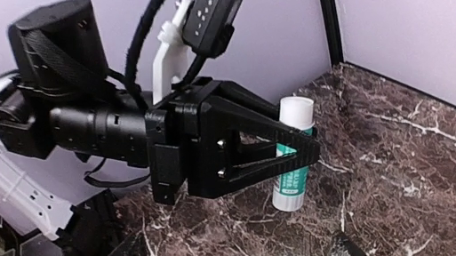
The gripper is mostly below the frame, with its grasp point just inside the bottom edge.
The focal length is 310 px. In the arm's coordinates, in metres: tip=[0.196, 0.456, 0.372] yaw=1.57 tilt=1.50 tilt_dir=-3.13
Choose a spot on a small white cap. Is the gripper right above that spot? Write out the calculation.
Small white cap: at (295, 109)
Going straight down, the gripper lands: below the image
Gap right in the image ≈ 0.034 m
Gap up in the image ≈ 0.102 m
Image right, in the arm's axes = (cos(yaw), sin(yaw)) = (cos(1.57), sin(1.57)) = (0.001, 1.000)
Image up, in the arm's axes = (-sin(yaw), cos(yaw)) = (-1.000, 0.001)
Move = gap right · image right + gap up · image up = 0.034 · (0.001, 1.000) + 0.102 · (-1.000, 0.001) = (-0.102, 0.034) m
Goal = tip + move = (0.196, 0.456) + (-0.102, 0.034) = (0.094, 0.490) m
Length of the move = √((-0.102)² + 0.034²) = 0.108 m
Lined up (within 0.02 m)? 0.108 ≥ 0.02, so no
